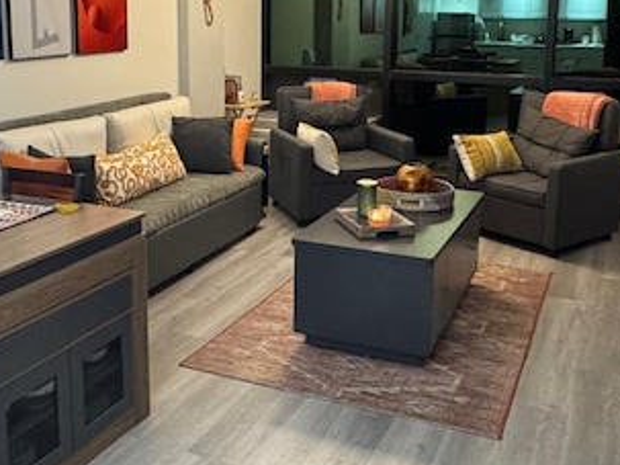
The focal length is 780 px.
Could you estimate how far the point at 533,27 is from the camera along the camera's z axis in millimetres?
6512

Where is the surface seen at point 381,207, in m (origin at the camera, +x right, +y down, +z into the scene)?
(0.34, -0.13, 3.77)

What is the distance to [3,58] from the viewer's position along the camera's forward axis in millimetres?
4205

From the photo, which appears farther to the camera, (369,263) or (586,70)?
(586,70)

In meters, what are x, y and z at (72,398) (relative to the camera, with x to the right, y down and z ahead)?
(-0.79, 0.54, 2.63)

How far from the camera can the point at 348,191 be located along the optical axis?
5458 millimetres

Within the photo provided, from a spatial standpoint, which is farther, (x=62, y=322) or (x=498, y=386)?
(x=498, y=386)

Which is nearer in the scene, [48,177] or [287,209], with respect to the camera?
[48,177]

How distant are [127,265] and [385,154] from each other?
337 cm

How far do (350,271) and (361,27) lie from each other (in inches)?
160

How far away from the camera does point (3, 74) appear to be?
13.9ft

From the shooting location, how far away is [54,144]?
416 cm

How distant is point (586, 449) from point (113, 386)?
1.70 metres

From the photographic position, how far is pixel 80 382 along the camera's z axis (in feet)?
8.68

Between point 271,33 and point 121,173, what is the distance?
354cm

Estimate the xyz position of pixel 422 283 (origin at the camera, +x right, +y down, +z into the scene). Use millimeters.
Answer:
(471, 206, 3370)

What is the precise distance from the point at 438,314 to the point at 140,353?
4.37 ft

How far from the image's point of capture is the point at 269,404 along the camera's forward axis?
3198 mm

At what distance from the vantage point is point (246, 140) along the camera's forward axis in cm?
531

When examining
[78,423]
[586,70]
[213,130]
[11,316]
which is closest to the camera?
[11,316]

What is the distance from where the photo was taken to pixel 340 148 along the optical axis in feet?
19.4

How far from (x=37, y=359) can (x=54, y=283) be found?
9.1 inches

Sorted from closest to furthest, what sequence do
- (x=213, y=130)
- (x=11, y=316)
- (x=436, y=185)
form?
1. (x=11, y=316)
2. (x=436, y=185)
3. (x=213, y=130)
